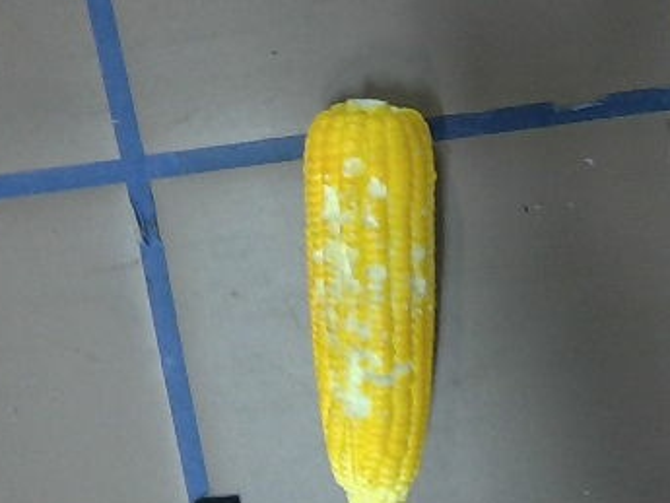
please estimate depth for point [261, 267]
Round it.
Roughly 39 centimeters.
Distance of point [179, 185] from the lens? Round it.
Roughly 38 centimeters.
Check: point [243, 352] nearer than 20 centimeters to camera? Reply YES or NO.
NO.
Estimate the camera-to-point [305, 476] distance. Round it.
Roughly 41 centimeters.
